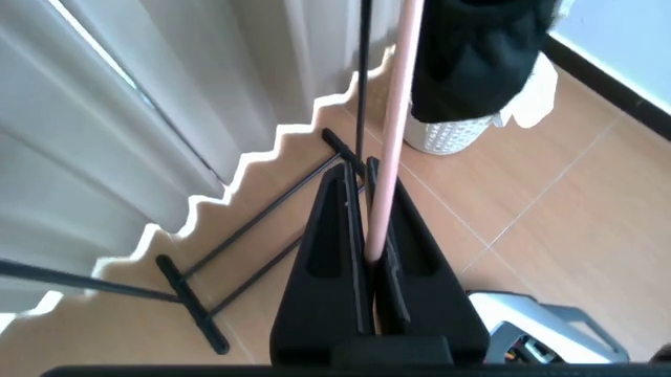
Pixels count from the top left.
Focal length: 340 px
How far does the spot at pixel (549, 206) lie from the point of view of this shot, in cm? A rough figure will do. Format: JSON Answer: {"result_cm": 119}
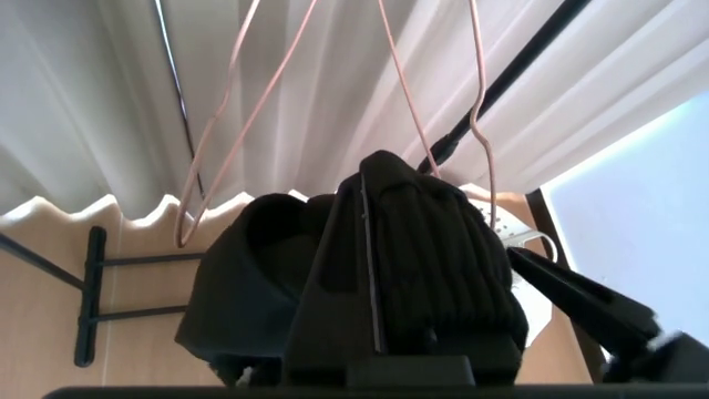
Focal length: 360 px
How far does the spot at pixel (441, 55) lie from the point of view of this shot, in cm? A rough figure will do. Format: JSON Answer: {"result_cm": 70}
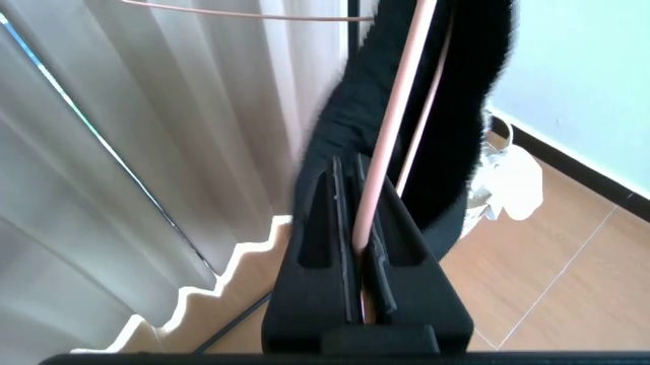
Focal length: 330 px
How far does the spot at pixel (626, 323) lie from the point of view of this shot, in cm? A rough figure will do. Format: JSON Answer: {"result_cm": 102}
